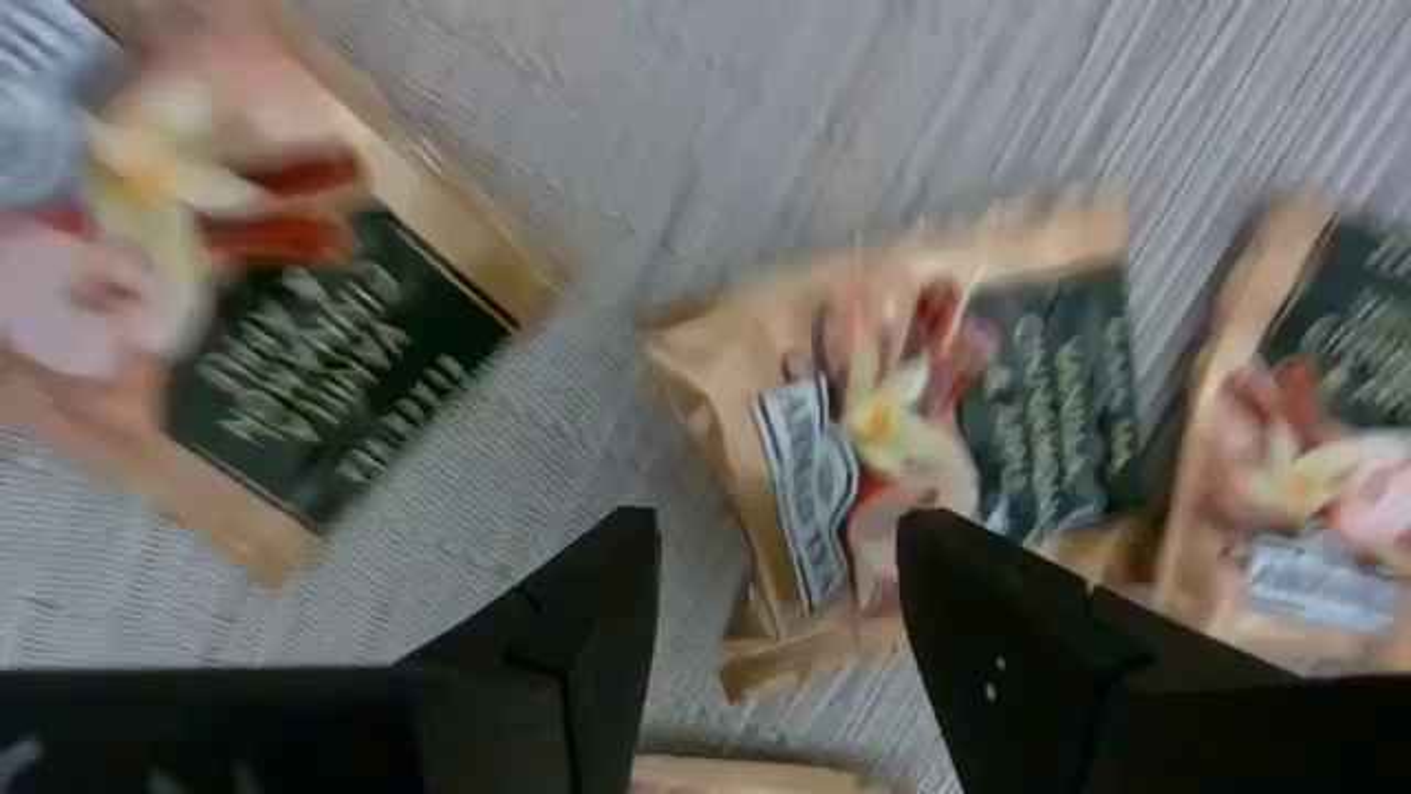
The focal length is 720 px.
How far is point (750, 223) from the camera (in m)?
0.10
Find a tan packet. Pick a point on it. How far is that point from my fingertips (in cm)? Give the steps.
Where the fingertips would meet: at (778, 525), depth ≈ 10.9 cm
Tan packet: at (272, 285), depth ≈ 9.5 cm
Forward = object depth - fingertip depth = 9.5 - 10.9 = -1.4 cm
Right of the fingertips ≈ -6.8 cm
Down from the fingertips ≈ -3.4 cm
Total distance = sqrt(forward^2 + right^2 + down^2) = sqrt((-1.4)^2 + (-6.8)^2 + (-3.4)^2) = 7.7 cm
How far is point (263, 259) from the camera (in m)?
0.09
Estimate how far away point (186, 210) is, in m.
0.09
